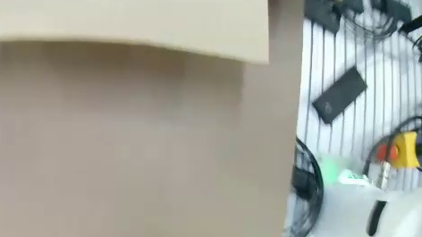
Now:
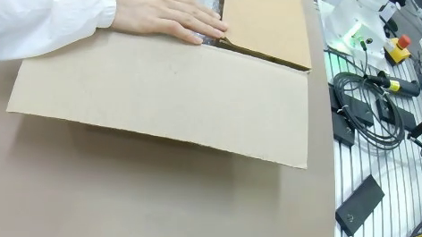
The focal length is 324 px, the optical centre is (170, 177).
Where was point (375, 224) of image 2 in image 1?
[356, 115]
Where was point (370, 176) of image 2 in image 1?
[354, 66]
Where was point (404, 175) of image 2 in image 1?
[393, 68]
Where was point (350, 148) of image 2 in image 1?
[334, 35]
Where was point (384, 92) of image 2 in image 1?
out of view
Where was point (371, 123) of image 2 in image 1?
[361, 11]
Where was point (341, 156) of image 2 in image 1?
[324, 42]
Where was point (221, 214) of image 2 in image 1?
[181, 110]
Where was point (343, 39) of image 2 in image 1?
out of view
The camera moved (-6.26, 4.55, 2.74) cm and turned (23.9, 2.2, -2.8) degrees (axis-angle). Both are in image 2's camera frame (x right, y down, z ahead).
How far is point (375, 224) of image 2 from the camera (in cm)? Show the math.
Same point in image 1: (356, 115)
Lens distortion: too large to triangulate
Depth ≈ 58.9 cm
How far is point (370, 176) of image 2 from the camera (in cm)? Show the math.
Same point in image 1: (354, 66)
Lens distortion: too large to triangulate
Depth ≈ 62.0 cm
